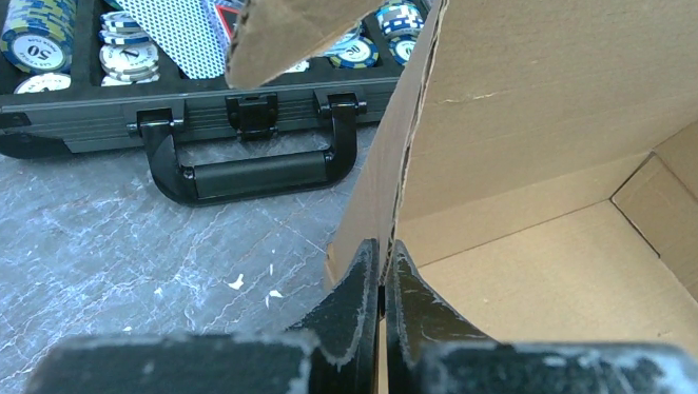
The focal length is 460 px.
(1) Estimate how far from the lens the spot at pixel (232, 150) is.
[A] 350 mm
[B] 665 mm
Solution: A
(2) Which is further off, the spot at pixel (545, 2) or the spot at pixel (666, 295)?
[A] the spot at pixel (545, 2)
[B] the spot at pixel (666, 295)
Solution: B
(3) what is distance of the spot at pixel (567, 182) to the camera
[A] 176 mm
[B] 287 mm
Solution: B
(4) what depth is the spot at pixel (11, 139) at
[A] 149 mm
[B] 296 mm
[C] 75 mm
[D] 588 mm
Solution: B
